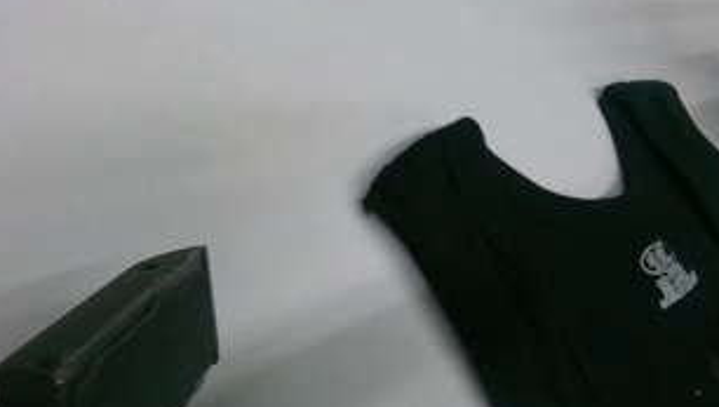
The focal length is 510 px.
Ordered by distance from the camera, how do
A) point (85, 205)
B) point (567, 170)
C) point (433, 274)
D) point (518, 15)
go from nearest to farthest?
point (85, 205), point (433, 274), point (567, 170), point (518, 15)

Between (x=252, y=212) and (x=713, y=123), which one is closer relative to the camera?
(x=252, y=212)

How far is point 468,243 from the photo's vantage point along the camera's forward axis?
0.163 metres

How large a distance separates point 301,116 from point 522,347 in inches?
3.97

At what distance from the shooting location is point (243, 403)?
11.8 centimetres

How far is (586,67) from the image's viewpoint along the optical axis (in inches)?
10.18

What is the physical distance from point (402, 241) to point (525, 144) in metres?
0.081

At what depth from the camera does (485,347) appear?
0.144 meters

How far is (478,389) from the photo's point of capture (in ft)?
0.460

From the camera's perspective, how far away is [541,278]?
0.167m

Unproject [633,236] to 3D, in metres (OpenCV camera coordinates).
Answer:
(0.112, 0.013, 0.197)

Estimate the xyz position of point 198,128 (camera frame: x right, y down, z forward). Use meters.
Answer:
(-0.046, -0.021, 0.153)

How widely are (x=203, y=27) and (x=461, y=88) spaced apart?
0.325 ft

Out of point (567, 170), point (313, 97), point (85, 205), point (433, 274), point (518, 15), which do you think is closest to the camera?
point (85, 205)

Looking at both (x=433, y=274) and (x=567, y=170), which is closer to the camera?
(x=433, y=274)

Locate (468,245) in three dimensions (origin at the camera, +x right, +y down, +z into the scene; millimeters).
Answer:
(36, 14, 163)

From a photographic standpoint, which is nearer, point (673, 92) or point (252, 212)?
point (252, 212)

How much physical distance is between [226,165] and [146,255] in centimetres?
3.4

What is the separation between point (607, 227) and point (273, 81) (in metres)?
0.137

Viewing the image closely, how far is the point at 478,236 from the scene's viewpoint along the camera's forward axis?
0.167 m

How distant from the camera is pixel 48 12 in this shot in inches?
6.13

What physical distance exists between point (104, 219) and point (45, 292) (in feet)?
0.069

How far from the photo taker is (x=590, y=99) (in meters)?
0.244
